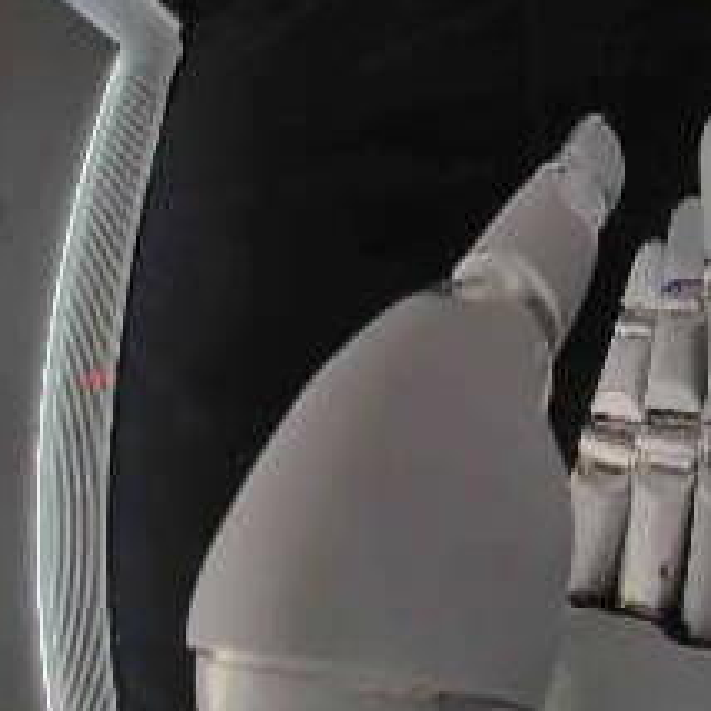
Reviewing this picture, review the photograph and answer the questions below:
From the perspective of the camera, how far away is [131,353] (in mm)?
1401

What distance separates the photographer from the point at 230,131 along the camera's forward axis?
128.6 cm

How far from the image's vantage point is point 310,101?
1.084 m

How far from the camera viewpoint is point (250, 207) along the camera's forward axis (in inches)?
44.59

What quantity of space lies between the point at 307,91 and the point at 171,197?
0.586 m

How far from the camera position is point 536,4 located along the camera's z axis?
0.742 metres

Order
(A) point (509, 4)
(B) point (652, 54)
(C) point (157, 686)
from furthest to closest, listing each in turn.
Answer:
1. (C) point (157, 686)
2. (A) point (509, 4)
3. (B) point (652, 54)

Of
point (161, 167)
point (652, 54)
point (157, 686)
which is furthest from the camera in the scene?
point (161, 167)

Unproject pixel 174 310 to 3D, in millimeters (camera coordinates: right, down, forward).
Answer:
(-508, -94, 1266)

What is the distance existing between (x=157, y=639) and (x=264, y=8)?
1.491 metres

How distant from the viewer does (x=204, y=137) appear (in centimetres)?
138.6

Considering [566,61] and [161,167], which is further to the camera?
[161,167]

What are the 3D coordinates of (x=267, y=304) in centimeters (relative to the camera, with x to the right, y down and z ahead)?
(-19.3, -8.7, 101.5)

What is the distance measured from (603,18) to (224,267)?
950mm

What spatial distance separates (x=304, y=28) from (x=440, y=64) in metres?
0.533

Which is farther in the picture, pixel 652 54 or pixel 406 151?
pixel 406 151

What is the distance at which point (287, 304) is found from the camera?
97.3 centimetres

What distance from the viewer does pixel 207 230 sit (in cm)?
123.8

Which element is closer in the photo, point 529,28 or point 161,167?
point 529,28

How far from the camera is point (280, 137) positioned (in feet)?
3.679

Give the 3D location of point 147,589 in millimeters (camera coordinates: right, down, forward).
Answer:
(-592, 485, 1169)

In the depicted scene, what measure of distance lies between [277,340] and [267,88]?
62.1 cm

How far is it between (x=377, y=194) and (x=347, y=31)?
44.7 centimetres
